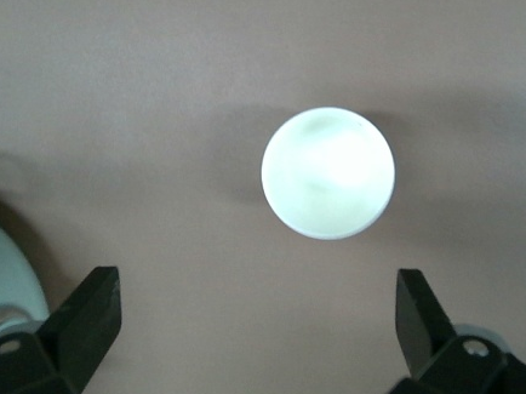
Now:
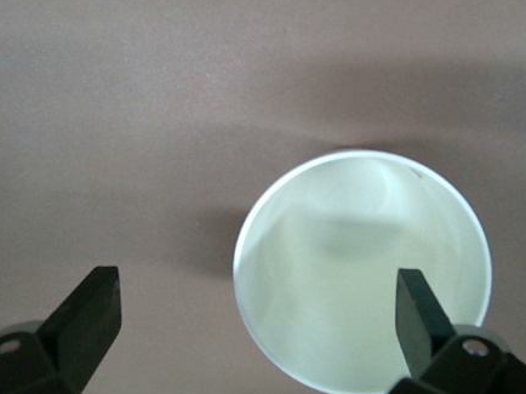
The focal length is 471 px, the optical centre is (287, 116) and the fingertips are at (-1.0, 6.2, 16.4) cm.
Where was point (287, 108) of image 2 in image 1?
[288, 94]
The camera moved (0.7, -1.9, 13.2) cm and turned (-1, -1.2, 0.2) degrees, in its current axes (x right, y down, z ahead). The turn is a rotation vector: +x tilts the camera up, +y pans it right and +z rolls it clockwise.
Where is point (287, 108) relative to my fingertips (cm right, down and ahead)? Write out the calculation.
In image 1: (288, 94)
Lens distortion: small
With the camera's turn undone = (288, 94) rotated by (1, 1.2, -0.2) degrees = (298, 86)
Shift in y = 86 - 108 = -22 px
Pixels from centre = 86 - 116 = -30 px
Depth = (focal length * move down - pixels from centre * move ahead) / shift = (471 * (-1.9) - (-30) * 13.2) / (-22) = (-894.9 - (-396)) / (-22) = -498.9 / (-22) = 22.7 cm
Right of the camera = (x - centre x) * depth / focal length = (287 - 287) * 22.7 / 471 = 0.0 cm
Down from the camera = (y - centre y) * depth / focal length = (108 - 116) * 22.7 / 471 = -0.4 cm
From the fingertips = (right, down, depth) - fingertips = (0.0, -0.4, 22.7) - (-1.0, 6.2, 16.4) = (1.0, -6.6, 6.3) cm
Is that point where the fingertips would close? no
